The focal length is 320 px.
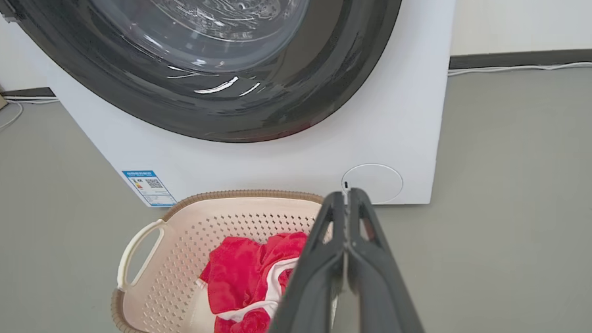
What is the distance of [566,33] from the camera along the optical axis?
0.97 meters

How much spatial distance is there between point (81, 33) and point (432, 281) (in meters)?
0.66

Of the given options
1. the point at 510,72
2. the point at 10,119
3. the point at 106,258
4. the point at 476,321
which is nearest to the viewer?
the point at 476,321

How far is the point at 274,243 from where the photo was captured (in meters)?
0.56

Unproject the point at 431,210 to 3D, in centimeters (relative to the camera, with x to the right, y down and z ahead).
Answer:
(28.6, 9.3, 65.6)

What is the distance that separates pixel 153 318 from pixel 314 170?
355mm

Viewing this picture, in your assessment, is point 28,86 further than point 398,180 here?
Yes

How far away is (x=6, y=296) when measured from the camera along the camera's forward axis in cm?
71.0

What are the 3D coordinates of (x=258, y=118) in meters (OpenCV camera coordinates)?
(-0.057, -0.073, 0.510)

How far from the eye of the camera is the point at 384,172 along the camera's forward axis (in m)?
0.60

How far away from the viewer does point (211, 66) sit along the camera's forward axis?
0.51 metres

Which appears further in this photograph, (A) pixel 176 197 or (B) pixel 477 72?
(B) pixel 477 72

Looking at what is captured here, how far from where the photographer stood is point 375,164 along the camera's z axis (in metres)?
0.59

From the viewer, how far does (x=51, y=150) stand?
113.2 cm

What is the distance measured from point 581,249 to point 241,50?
2.224 feet

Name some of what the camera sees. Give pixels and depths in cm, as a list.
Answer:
- basket [183, 251]: 60.6 cm

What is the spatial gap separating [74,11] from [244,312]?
46.9cm

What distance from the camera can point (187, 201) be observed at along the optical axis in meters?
0.59
